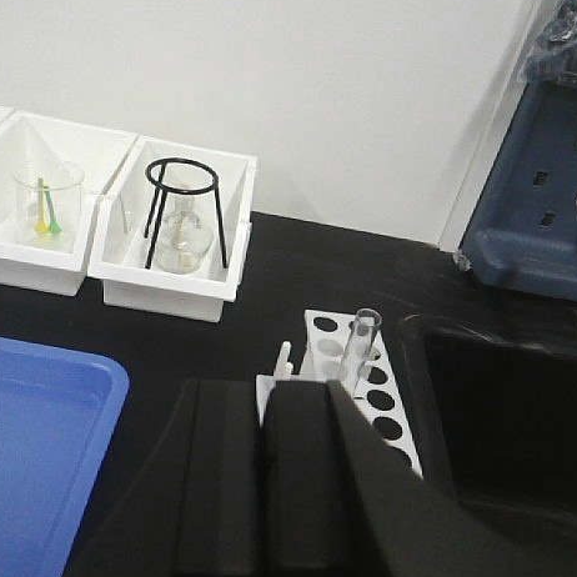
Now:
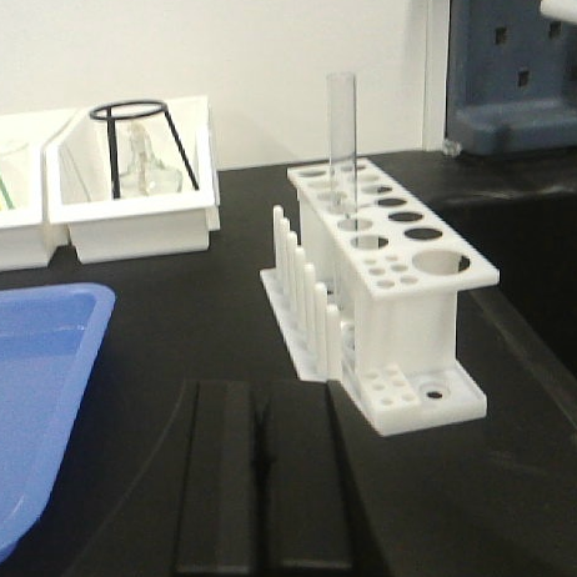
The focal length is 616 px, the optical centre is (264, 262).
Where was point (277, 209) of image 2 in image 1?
[286, 347]
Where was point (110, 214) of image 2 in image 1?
[140, 281]
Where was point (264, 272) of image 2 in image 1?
[259, 376]
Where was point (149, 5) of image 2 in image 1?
[228, 54]
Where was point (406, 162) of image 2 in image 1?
[416, 264]
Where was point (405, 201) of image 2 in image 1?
[392, 398]
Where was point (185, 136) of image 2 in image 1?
[226, 187]
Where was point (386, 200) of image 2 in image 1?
[377, 390]
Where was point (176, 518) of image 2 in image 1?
on the gripper
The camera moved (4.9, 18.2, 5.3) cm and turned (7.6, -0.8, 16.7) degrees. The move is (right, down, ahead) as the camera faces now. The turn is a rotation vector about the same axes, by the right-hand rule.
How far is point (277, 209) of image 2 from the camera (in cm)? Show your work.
Same point in image 1: (286, 347)
Lens distortion: small
Without the rotation = (286, 347) rotated by (-7.6, 0.8, -16.7) degrees = (331, 420)
Disparity in y = 420 - 209 = 211 px
Pixels from centre = 420 - 262 = 158 px
Depth = (focal length * move down - pixels from centre * move ahead) / disparity = (616 * 18.2 - 158 * 5.3) / 211 = (11211.2 - 837.4) / 211 = 10373.8 / 211 = 49.2 cm
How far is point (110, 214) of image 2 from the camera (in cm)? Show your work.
Same point in image 1: (140, 281)
Lens distortion: small
Without the rotation = (140, 281) rotated by (-7.6, 0.8, -16.7) degrees = (170, 397)
Disparity in y = 397 - 214 = 183 px
Pixels from centre = 397 - 262 = 135 px
Depth = (focal length * move down - pixels from centre * move ahead) / disparity = (616 * 18.2 - 135 * 5.3) / 183 = (11211.2 - 715.5) / 183 = 10495.7 / 183 = 57.4 cm
